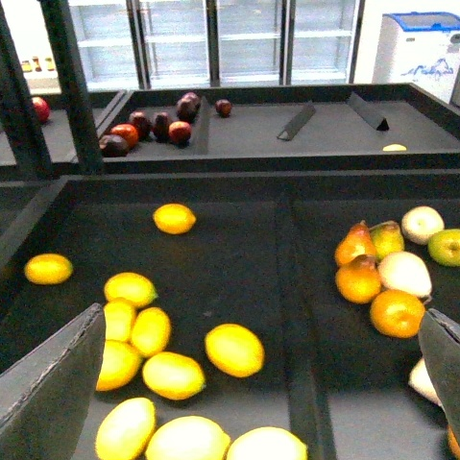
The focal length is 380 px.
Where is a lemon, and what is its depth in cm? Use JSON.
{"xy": [234, 350], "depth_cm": 51.0}
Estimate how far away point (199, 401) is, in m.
0.51
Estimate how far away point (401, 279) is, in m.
0.61
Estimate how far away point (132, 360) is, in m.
0.51
